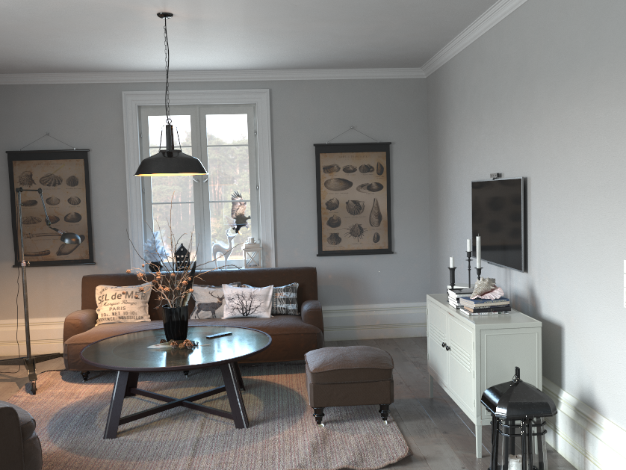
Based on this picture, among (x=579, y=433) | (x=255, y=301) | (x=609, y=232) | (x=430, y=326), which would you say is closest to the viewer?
(x=609, y=232)

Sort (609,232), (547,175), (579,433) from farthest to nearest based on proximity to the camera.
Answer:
(547,175) > (579,433) > (609,232)

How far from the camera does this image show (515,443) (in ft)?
10.6

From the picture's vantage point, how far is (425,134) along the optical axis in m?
6.76

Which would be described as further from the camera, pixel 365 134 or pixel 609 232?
pixel 365 134

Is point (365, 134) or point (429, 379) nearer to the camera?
point (429, 379)

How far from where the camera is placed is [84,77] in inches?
255

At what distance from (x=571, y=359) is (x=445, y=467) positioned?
91 centimetres

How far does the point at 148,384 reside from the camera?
5.36m

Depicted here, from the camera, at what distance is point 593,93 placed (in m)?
3.28

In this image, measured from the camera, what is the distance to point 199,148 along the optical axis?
6658mm

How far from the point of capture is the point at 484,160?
16.4ft

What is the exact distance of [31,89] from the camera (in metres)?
6.49

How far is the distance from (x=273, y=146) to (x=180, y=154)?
2287 mm

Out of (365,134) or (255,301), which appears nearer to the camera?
(255,301)

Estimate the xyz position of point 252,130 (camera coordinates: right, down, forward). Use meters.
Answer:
(-0.61, -1.05, 6.69)

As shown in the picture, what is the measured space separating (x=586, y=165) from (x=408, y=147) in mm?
3446

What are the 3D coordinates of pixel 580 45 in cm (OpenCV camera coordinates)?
(138, -97, 340)

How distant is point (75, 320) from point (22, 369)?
965 mm

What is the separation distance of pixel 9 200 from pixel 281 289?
2.87 metres

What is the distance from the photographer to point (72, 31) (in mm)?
4864

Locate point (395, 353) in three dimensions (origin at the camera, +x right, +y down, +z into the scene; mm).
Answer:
(773, 1105, 6179)

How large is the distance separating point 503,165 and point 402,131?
228 cm
